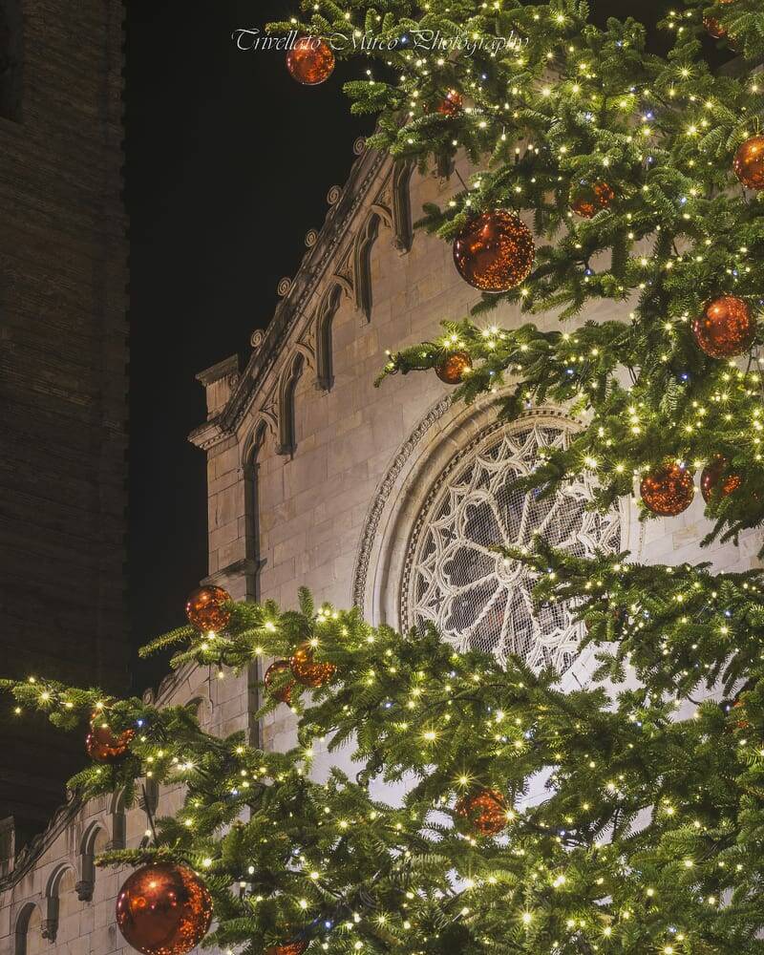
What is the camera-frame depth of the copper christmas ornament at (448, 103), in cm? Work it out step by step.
Edges: (450, 90), (450, 116)
Physical size across the view ~ 11.5 cm
Apparent size = 116 - 90 = 26 px
Focal length ~ 3030 px
Distance = focal length * physical size / apparent size = 3030 * 11.5 / 26 = 1340.2 cm
